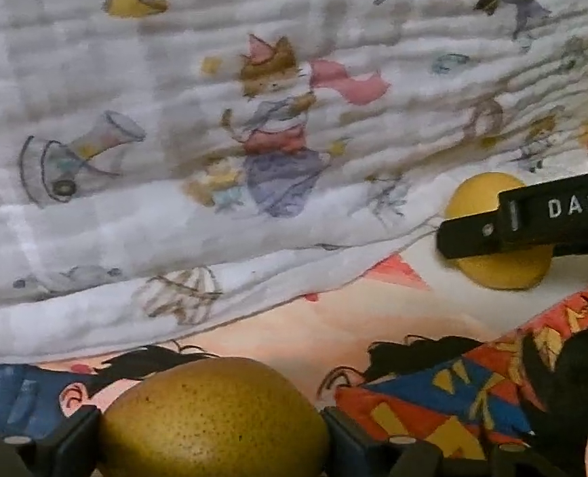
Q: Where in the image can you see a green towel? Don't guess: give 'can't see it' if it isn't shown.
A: can't see it
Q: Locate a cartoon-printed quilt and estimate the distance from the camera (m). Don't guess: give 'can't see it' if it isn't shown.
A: (70, 97), 0.15 metres
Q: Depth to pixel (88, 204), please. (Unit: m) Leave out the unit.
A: 0.17
